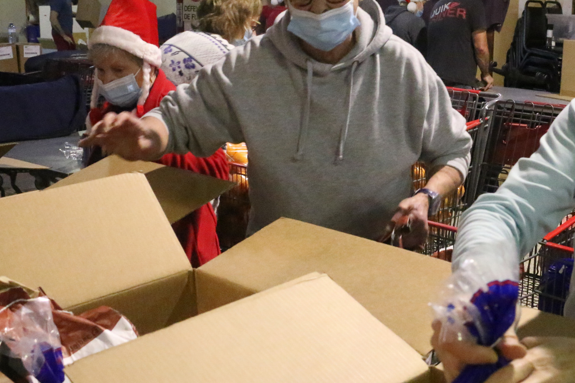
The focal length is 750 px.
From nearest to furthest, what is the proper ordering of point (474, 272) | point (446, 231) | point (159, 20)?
point (474, 272), point (446, 231), point (159, 20)

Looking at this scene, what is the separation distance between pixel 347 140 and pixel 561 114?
32.8 inches

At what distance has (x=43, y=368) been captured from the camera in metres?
1.11

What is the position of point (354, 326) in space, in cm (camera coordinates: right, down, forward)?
(10, 20, 111)

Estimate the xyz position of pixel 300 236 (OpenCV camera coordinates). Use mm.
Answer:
(27, 92, 1556)

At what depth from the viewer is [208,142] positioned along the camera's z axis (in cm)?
209

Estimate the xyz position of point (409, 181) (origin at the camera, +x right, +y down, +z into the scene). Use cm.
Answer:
(35, -3, 212)

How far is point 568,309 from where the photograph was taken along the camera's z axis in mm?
1265

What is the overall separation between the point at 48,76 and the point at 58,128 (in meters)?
1.02

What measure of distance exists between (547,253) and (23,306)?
120cm

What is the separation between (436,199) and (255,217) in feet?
1.70

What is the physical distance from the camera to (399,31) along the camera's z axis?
7154 millimetres

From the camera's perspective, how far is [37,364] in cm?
111

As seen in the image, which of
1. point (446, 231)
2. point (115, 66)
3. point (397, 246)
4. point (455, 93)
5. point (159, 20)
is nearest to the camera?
point (397, 246)

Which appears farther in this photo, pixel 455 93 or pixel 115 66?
pixel 455 93

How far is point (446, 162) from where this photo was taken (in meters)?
2.09

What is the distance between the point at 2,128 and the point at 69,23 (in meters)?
6.46

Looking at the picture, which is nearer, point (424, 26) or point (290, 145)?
point (290, 145)

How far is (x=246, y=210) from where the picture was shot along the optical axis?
2690 millimetres

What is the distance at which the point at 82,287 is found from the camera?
4.68ft

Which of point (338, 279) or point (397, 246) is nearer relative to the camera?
point (338, 279)

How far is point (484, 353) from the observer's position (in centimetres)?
76

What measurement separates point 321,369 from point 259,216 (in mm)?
1135
